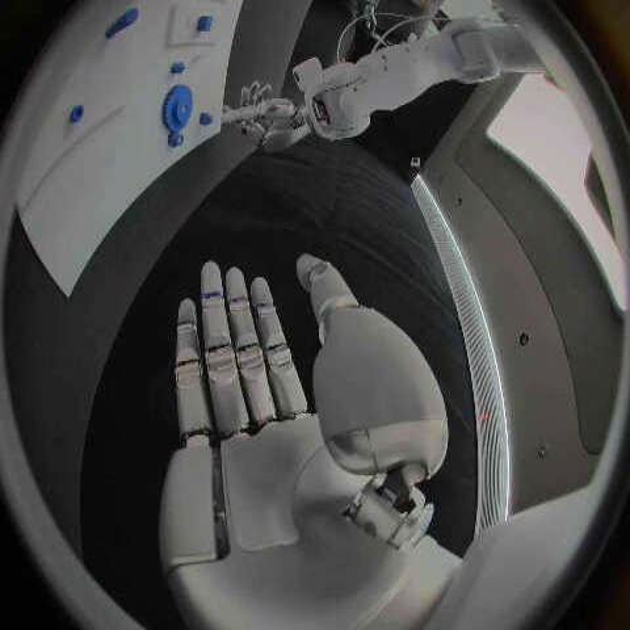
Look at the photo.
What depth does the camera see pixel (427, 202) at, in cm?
197.6cm

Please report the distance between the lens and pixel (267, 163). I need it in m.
1.033m

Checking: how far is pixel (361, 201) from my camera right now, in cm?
126.5cm

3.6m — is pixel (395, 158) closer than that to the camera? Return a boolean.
true

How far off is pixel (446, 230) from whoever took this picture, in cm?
163.4cm

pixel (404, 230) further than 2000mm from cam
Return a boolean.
false

